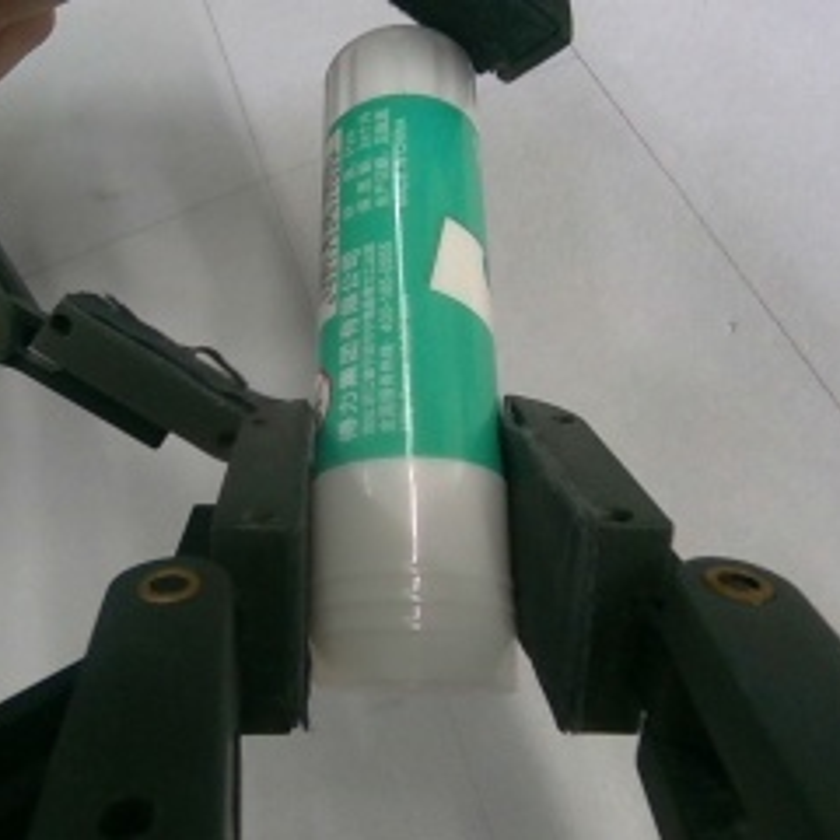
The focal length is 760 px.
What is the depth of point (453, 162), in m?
0.09
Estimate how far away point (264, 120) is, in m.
0.23
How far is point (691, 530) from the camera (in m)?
0.14
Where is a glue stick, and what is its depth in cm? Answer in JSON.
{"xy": [414, 621], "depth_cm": 7.1}
